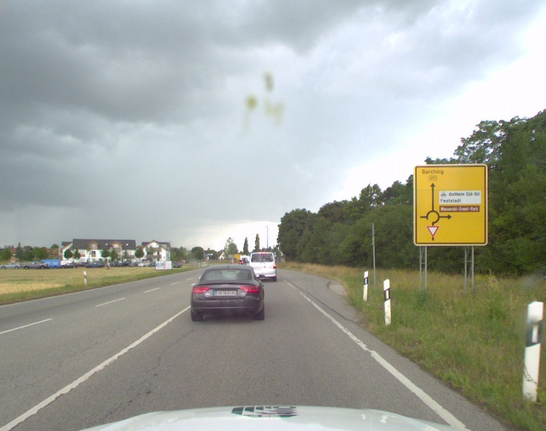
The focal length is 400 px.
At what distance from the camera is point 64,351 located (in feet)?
20.9

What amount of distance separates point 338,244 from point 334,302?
3656 centimetres

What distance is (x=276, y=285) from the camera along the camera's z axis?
21895 millimetres

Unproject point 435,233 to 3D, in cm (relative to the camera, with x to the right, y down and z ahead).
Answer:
(589, 68, 1460)

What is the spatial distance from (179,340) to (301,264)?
51.4 metres

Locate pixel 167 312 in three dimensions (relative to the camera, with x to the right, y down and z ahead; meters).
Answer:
(-3.06, 2.79, 11.11)

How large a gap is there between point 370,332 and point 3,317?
1027cm

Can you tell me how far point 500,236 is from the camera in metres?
22.2

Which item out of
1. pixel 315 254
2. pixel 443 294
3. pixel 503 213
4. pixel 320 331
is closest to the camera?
pixel 320 331

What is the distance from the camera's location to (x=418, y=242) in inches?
658

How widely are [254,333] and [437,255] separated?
22666mm

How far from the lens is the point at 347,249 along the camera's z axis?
44562 millimetres

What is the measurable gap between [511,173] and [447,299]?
14.6 metres

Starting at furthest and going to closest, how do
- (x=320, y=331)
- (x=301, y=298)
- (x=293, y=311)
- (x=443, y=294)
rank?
1. (x=301, y=298)
2. (x=443, y=294)
3. (x=293, y=311)
4. (x=320, y=331)

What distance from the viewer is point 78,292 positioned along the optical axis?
1979 cm

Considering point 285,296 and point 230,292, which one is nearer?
point 230,292

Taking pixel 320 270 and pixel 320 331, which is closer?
pixel 320 331

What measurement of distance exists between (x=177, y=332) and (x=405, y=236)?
86.1 feet

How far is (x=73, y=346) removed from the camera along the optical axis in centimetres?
673

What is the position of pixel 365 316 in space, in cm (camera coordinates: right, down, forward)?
(238, 260, 1010)

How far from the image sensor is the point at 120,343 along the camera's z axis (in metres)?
6.92

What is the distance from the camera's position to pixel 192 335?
301 inches
